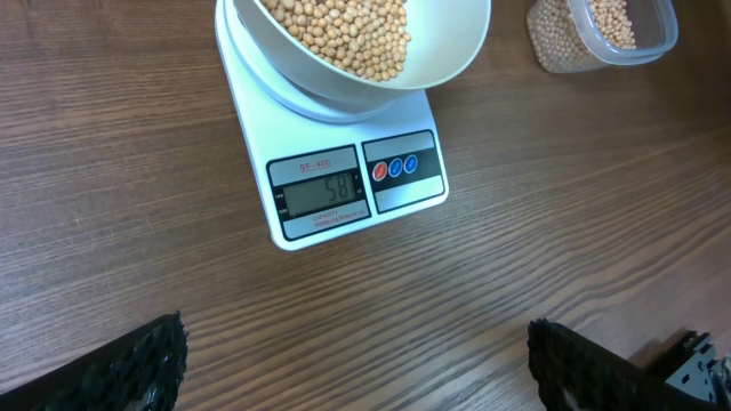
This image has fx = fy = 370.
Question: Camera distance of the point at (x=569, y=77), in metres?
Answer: 0.429 m

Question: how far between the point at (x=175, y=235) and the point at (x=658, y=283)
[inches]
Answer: 20.7 in

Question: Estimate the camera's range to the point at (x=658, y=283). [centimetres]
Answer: 44.5 cm

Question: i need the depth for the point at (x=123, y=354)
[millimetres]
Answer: 72 mm

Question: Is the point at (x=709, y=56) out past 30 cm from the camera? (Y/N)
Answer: Y

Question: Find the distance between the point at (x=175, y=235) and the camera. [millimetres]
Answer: 233 mm

